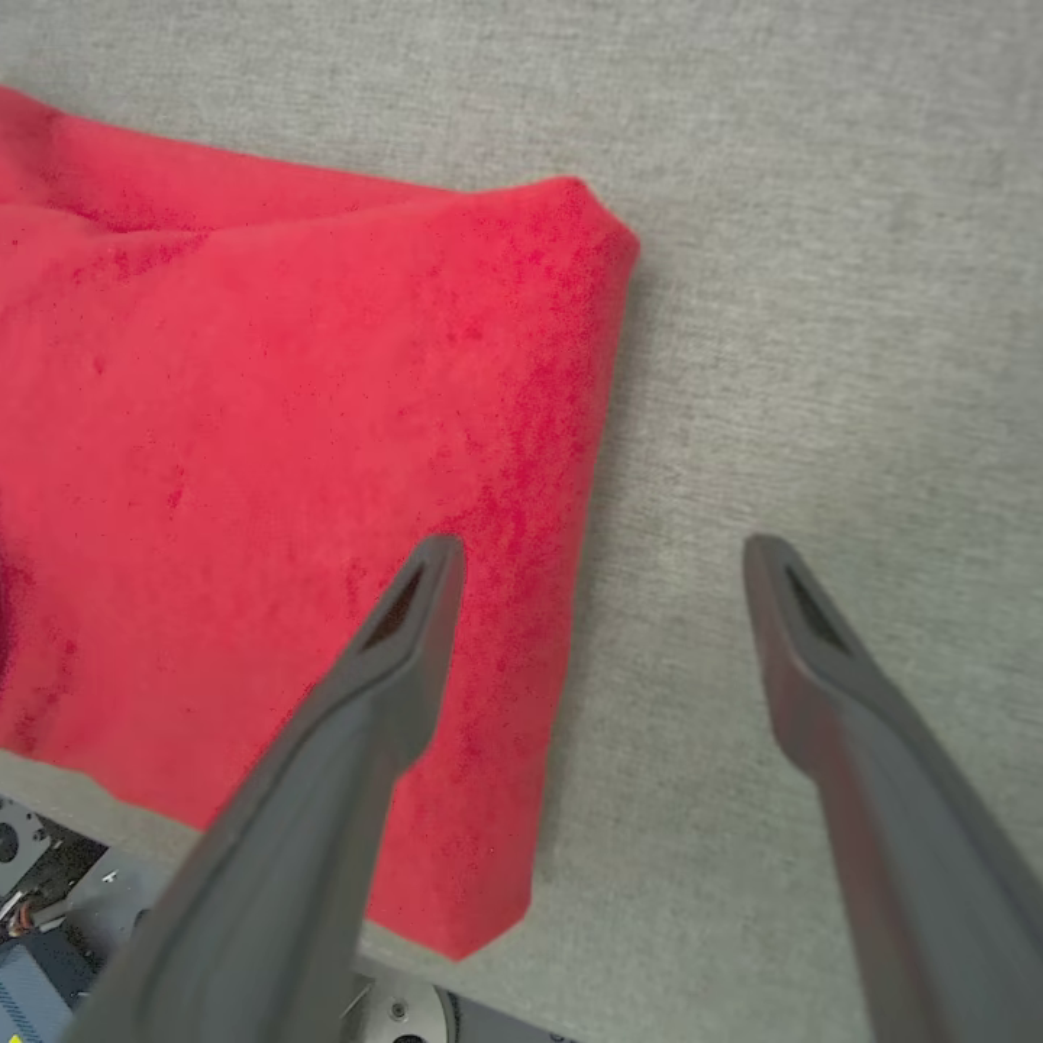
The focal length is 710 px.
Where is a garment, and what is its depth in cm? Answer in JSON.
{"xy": [218, 433], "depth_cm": 15.4}
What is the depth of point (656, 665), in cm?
15.7
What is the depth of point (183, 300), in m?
0.155
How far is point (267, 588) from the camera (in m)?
0.155
